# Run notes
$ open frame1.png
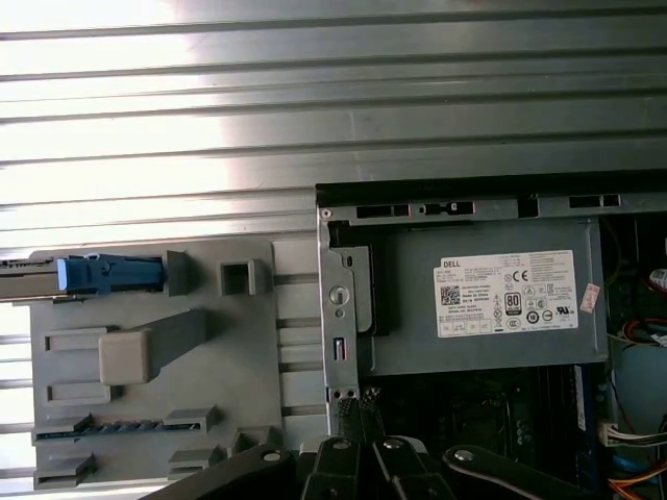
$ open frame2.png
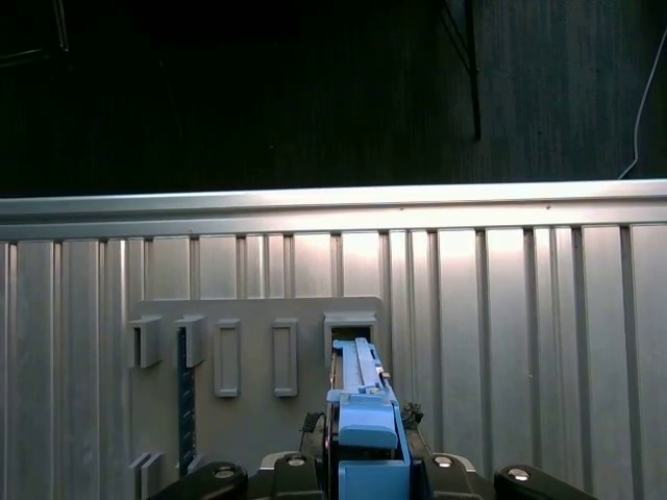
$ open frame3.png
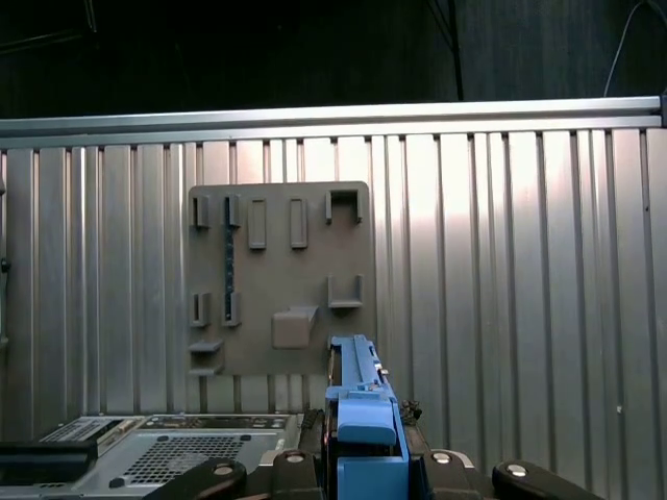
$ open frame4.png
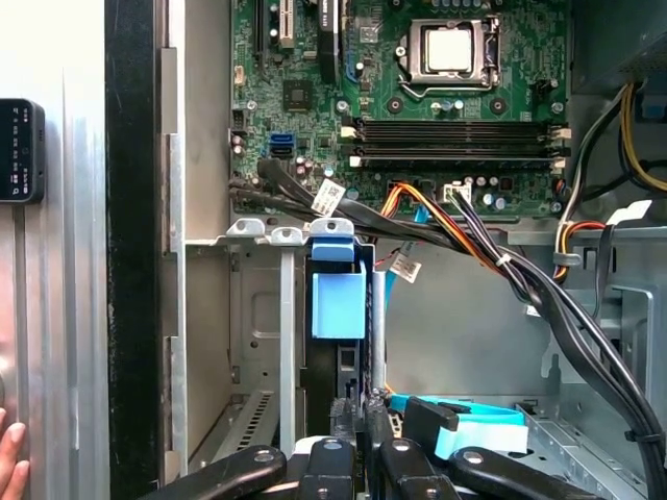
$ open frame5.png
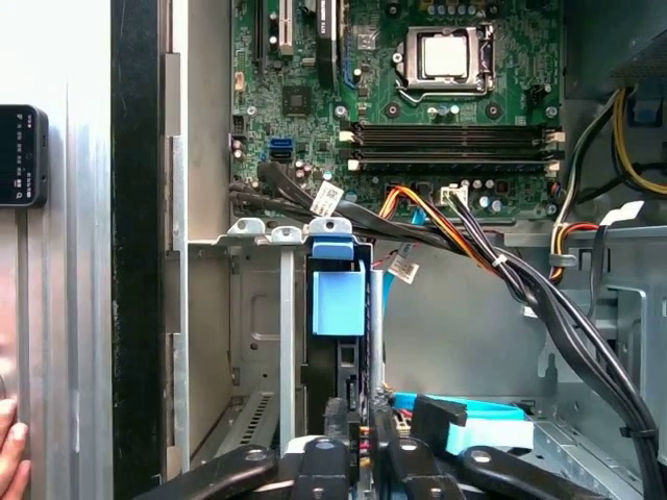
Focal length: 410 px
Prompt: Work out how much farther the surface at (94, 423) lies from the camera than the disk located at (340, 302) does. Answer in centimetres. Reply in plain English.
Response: Roughly 16.3 centimetres farther from the camera.

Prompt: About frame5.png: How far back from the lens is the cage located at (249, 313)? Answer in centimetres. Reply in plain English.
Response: Estimated at 32.2 centimetres.

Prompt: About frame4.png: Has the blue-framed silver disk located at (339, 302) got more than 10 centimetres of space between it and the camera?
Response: Yes.

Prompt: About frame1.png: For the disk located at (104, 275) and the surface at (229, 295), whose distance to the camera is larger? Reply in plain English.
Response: I'd go with the surface at (229, 295).

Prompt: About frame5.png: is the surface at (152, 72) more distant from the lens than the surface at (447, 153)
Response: No.

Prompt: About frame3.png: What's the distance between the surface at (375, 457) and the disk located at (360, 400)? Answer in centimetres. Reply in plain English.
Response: approx 1.9 centimetres

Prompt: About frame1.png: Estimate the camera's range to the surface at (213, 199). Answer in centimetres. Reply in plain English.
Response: Somewhere near 37.5 centimetres.

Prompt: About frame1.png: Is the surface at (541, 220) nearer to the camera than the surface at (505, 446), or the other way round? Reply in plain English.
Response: That's the surface at (541, 220).

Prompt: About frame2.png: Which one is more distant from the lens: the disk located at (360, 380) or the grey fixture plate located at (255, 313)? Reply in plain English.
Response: The grey fixture plate sits farther back.

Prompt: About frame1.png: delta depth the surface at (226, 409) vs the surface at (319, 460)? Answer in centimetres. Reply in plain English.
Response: 26.0 centimetres.

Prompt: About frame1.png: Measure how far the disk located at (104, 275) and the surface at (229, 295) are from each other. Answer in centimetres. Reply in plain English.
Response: Approximately 11.5 centimetres.

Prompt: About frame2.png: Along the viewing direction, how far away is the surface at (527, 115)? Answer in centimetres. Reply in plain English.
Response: Close to 110.9 centimetres.

